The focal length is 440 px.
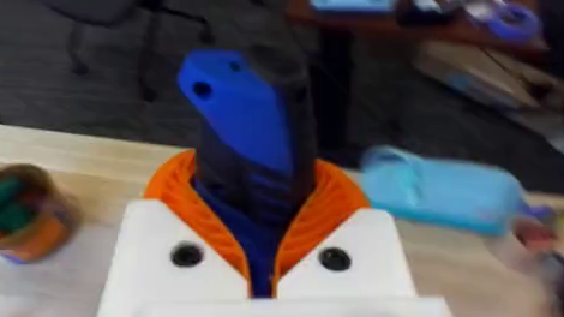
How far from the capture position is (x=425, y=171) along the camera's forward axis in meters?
0.708

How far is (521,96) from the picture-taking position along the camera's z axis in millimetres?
2086

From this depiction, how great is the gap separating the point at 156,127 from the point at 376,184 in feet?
5.496

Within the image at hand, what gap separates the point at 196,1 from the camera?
2.807 metres

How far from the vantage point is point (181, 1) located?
2.809 m

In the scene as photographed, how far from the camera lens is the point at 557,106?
212.2 centimetres

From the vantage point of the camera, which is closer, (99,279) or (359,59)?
(99,279)

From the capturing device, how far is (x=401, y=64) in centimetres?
240.4

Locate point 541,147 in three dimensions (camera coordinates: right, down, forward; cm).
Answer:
(115.8, -5.5, 206.1)

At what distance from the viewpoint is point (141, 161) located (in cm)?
83.5

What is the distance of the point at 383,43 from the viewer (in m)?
2.512

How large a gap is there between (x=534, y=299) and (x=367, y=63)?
1.879m

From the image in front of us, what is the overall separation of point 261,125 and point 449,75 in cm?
228.9

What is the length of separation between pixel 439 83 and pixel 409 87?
6.11 inches

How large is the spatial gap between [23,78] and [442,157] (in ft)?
7.570

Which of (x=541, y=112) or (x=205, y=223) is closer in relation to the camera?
(x=205, y=223)

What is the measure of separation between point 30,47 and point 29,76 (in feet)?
0.901

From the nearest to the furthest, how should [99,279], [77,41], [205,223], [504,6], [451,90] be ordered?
[205,223], [99,279], [504,6], [451,90], [77,41]

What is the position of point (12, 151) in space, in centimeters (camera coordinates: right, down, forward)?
(-54.6, -1.3, 85.1)

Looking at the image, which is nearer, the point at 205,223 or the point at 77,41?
the point at 205,223

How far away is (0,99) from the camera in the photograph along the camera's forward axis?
2336 millimetres

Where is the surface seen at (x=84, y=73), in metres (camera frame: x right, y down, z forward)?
(-1.148, -0.492, 2.450)

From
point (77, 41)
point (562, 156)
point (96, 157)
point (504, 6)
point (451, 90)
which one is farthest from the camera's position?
point (77, 41)
